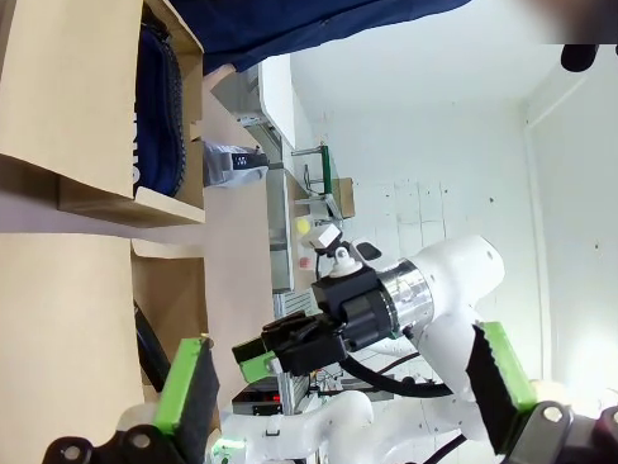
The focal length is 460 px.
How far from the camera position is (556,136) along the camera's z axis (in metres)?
2.904

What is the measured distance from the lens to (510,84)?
3.123 metres

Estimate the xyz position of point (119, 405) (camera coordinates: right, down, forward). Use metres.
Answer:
(-0.148, 0.135, 0.321)

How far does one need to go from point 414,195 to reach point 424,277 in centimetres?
313.9

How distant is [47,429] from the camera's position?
0.244m

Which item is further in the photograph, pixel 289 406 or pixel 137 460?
pixel 289 406

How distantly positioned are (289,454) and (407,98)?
9.771ft

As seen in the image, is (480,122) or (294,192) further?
(480,122)

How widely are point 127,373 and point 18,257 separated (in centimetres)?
13.9

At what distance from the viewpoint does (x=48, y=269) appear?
27.1 cm

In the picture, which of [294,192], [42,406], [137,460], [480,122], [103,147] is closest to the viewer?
[137,460]

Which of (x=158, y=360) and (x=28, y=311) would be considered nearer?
(x=28, y=311)

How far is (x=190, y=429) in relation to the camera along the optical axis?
104 millimetres

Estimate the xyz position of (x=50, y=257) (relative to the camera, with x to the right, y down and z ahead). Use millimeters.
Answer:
(-173, 18, 274)

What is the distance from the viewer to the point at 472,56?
2832 millimetres

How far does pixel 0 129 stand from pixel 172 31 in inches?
15.54

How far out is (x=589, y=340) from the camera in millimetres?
2501

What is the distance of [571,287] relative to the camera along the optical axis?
109.43 inches

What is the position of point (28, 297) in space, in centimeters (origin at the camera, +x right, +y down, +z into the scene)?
(-17.8, 4.2, 25.2)

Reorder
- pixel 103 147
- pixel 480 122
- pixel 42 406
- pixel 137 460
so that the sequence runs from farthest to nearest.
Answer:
1. pixel 480 122
2. pixel 103 147
3. pixel 42 406
4. pixel 137 460

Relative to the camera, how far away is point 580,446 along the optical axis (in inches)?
3.19

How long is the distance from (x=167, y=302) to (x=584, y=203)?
2.806m

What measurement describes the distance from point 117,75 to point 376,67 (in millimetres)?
2910
